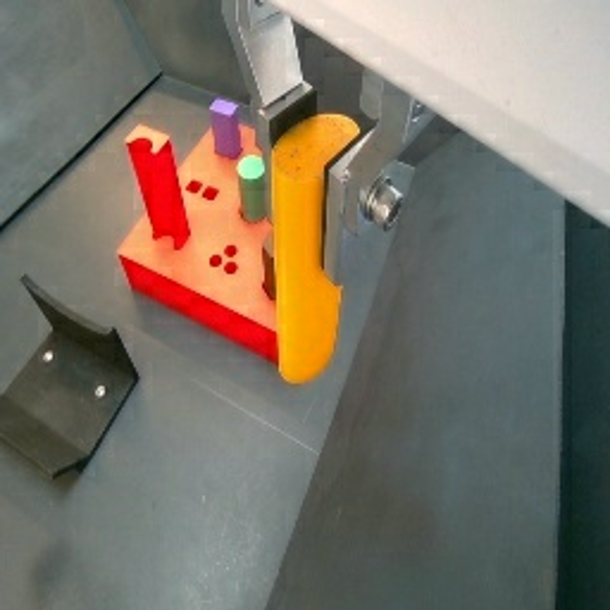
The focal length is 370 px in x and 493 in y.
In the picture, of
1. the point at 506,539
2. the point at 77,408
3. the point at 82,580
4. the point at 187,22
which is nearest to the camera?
the point at 506,539

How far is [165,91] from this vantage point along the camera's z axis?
67.7 centimetres

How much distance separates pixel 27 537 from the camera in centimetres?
33.6

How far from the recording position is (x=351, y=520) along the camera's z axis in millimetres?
292

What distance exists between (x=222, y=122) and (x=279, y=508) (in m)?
0.36

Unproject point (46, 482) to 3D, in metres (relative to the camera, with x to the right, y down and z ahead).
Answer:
(-0.245, 0.130, 0.358)

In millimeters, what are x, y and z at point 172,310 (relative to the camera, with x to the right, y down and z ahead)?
(-153, 6, 454)

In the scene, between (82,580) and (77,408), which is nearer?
(82,580)

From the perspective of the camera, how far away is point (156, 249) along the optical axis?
1.418 ft

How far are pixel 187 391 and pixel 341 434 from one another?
6.74 inches

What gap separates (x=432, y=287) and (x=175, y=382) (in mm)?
286

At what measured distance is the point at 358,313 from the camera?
45.5 centimetres

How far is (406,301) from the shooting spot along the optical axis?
0.40m

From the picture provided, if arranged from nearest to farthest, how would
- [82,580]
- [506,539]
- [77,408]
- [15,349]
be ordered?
1. [506,539]
2. [82,580]
3. [77,408]
4. [15,349]

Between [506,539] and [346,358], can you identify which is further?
[346,358]

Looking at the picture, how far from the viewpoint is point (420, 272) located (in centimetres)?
41.3

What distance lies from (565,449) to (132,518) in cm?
34.9

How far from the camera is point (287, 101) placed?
133mm

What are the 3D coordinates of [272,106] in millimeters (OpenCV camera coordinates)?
(-9, -53, 133)

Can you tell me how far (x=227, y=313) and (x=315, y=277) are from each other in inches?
10.49

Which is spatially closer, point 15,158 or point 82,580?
point 82,580

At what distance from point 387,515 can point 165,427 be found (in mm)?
234

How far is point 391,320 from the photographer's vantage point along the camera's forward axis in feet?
1.33
